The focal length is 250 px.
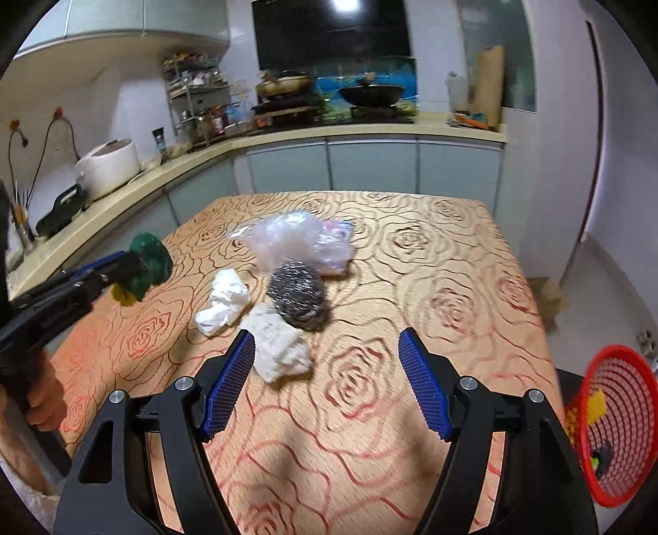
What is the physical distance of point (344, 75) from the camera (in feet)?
3.732

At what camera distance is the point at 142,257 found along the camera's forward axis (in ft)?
0.558

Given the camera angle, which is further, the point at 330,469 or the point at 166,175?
the point at 166,175

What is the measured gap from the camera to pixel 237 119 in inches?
48.51

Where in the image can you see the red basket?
(620, 428)

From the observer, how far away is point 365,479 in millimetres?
125

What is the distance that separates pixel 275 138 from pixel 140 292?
96.0cm

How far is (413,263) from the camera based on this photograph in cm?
30.6

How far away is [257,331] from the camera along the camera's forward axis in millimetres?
206

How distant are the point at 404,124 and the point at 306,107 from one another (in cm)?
43.5

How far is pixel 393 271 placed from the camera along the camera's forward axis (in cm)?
29.8

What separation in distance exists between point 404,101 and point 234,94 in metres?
1.042

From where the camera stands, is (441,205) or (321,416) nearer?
(321,416)

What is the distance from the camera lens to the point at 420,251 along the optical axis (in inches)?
12.77

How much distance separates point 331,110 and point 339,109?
5.2 centimetres

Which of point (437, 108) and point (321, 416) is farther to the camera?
point (437, 108)

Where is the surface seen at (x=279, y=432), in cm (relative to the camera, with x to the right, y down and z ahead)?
(-3.6, 12.2, 16.0)

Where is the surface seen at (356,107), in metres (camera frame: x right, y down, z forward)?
(0.143, -0.793, 1.045)
